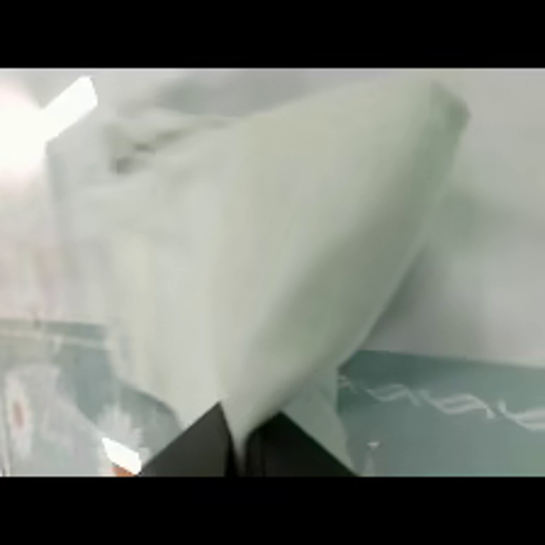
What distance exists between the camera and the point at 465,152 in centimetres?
20.1

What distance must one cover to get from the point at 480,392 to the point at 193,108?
0.756ft

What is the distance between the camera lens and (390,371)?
0.814 ft

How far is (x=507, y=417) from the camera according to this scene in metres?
0.207

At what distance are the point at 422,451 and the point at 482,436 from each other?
0.030 metres

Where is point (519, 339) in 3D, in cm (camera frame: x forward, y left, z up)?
(19.8, -10.0, -1.3)

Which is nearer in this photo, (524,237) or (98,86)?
(524,237)

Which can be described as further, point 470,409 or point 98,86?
point 98,86

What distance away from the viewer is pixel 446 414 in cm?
22.8

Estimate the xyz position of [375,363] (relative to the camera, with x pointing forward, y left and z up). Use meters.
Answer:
(0.254, -0.063, -0.027)

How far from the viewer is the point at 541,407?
0.197 m

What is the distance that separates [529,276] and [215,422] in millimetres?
117

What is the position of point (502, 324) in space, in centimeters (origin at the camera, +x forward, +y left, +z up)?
(20.1, -9.6, -0.8)

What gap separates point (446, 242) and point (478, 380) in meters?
0.055

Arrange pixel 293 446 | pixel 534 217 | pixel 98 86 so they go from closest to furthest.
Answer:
1. pixel 293 446
2. pixel 534 217
3. pixel 98 86

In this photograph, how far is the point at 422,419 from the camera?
0.778 ft

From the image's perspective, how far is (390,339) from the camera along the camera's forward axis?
0.246 metres

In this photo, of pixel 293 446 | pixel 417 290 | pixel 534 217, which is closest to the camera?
pixel 293 446

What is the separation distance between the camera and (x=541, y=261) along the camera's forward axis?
0.609ft

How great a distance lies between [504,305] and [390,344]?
0.189 feet

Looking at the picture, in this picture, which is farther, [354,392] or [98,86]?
[98,86]

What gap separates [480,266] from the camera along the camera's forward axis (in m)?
0.203

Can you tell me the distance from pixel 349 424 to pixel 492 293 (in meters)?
0.100
